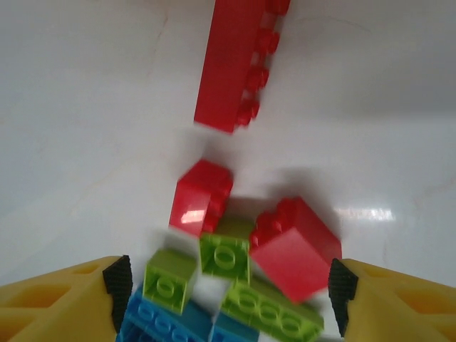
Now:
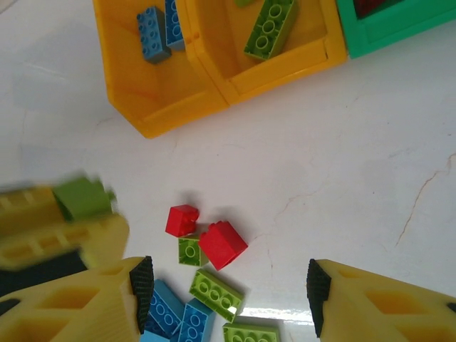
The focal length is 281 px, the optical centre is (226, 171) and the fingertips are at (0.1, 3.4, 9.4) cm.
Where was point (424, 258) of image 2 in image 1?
out of view
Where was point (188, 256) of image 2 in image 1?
[221, 264]
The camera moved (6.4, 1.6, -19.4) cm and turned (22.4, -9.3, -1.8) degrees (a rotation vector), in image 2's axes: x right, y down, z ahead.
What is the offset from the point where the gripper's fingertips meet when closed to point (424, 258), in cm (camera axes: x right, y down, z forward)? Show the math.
Match in image 1: out of view, so can't triangulate
Depth ≈ 24.1 cm
Right of the camera ≈ 17.2 cm
Down from the camera ≈ 7.6 cm
From the fingertips = (right, down, depth) - fingertips = (17.2, 7.6, 24.1) - (0.1, 3.4, 9.4) = (17.1, 4.2, 14.7) cm
Between the fingers? no
